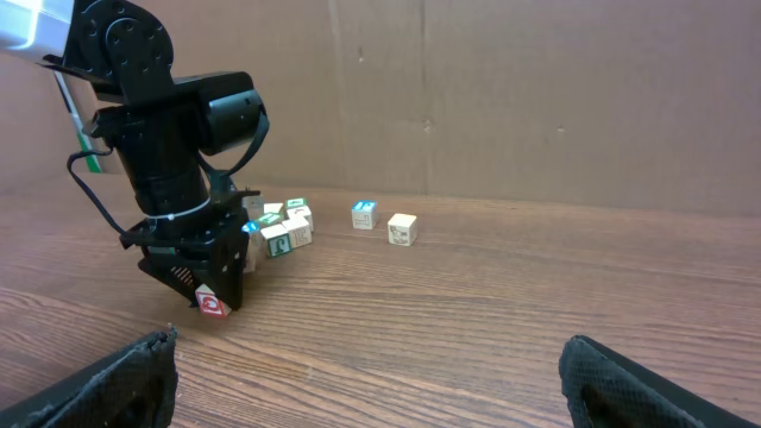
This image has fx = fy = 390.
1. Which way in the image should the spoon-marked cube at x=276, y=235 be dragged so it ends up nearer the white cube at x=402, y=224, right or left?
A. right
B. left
A. right
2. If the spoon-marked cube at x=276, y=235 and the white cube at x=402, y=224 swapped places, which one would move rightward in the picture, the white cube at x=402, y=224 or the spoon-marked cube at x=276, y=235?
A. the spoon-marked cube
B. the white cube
A. the spoon-marked cube
